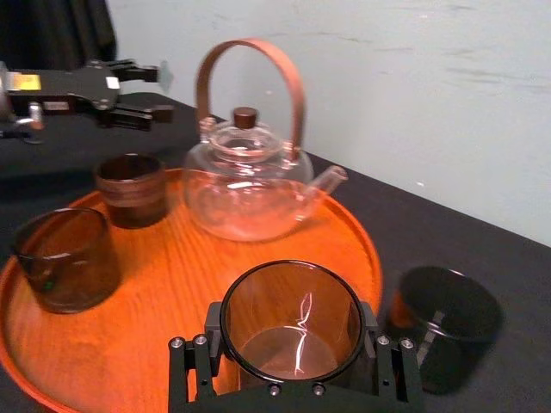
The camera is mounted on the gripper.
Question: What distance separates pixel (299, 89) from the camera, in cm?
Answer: 29.2 centimeters

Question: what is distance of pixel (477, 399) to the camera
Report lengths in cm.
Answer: 22.4 centimeters

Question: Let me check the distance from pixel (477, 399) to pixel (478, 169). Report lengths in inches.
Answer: 10.8 inches

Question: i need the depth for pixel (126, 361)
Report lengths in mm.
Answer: 234 millimeters

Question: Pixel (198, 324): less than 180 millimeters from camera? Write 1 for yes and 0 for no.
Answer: 0

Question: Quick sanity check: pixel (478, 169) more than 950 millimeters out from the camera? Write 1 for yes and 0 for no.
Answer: 0

